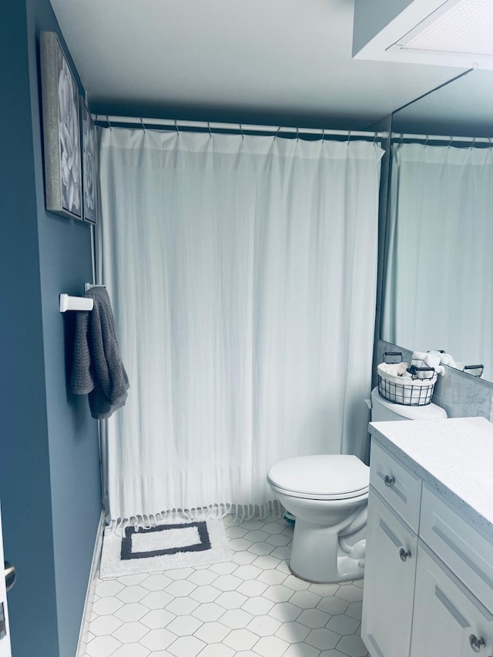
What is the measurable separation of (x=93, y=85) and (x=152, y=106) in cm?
38

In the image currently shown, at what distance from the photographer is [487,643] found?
1.12m

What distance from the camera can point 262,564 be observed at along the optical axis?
95.9 inches

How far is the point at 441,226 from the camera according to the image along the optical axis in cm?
226

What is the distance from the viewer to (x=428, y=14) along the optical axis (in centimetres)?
129

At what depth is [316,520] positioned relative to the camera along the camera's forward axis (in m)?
2.24

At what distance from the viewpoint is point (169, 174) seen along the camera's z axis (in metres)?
2.52

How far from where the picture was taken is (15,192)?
52.6 inches

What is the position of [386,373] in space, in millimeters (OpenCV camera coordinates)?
(627, 200, 2291)

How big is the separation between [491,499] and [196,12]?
163 cm

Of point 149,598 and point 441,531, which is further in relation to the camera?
point 149,598

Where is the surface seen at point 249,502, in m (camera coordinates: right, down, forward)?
(0.02, 0.96, 2.83)

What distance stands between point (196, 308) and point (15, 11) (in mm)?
1550

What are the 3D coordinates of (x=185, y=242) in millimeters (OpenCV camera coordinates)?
(-309, -435, 2576)

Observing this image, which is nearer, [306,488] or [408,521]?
[408,521]

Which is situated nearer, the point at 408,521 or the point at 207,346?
the point at 408,521

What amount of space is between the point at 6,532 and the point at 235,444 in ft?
4.81

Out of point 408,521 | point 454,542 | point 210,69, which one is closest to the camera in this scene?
point 454,542

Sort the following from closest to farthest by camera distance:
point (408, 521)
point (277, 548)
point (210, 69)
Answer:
point (408, 521) < point (210, 69) < point (277, 548)

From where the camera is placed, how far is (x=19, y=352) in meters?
1.39

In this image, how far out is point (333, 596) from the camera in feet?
7.25

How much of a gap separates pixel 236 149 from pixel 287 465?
1572 millimetres

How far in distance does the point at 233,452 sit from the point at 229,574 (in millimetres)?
625
